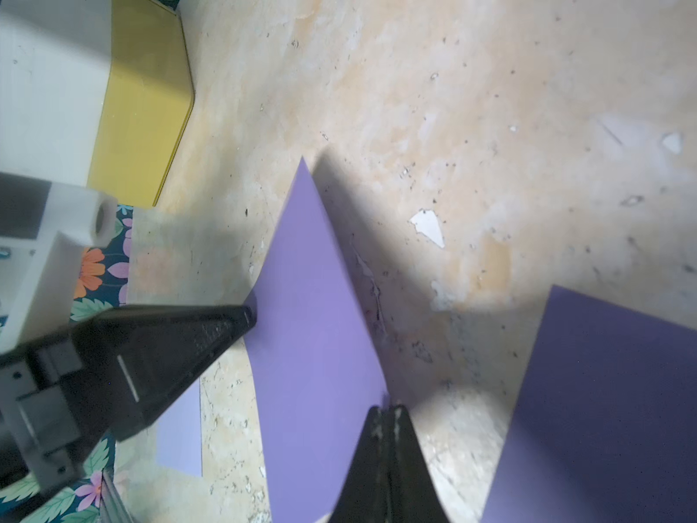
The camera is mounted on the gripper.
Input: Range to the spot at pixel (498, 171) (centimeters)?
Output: 10.3
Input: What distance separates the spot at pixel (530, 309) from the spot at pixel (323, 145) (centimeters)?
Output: 14.3
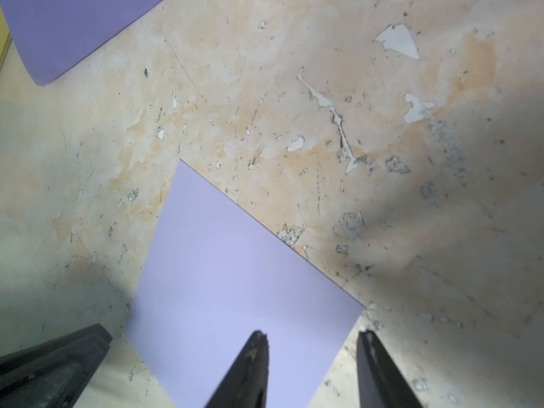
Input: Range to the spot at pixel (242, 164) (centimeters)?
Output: 15.6
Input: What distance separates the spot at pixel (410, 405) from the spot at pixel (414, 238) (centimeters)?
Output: 6.2
